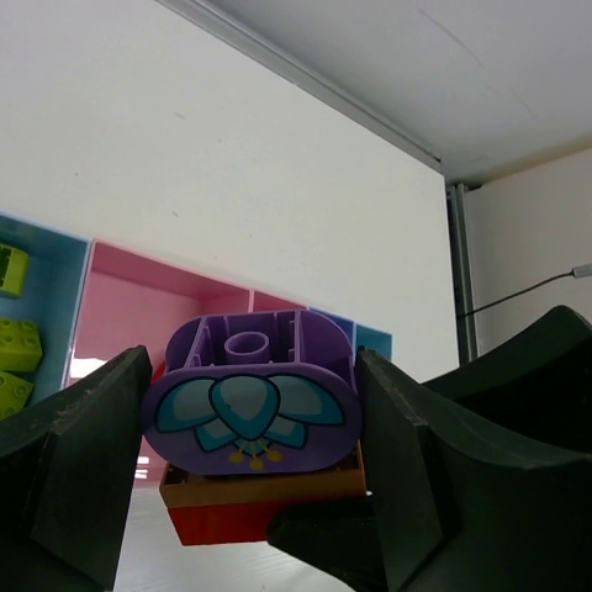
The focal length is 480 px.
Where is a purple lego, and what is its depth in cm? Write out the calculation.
Position in the image: (253, 397)
Opposite edges: (144, 400), (354, 387)
Apparent span = sqrt((354 - 144)^2 + (400 - 387)^2) = 210 px
True span ≈ 5.6 cm
Distance = focal length * true span / apparent span = 480 * 5.6 / 210 = 12.8 cm
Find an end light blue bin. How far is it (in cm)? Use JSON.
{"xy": [48, 302], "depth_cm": 35.9}
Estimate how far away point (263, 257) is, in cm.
55.1
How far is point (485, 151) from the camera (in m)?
0.977
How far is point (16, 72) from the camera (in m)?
0.389
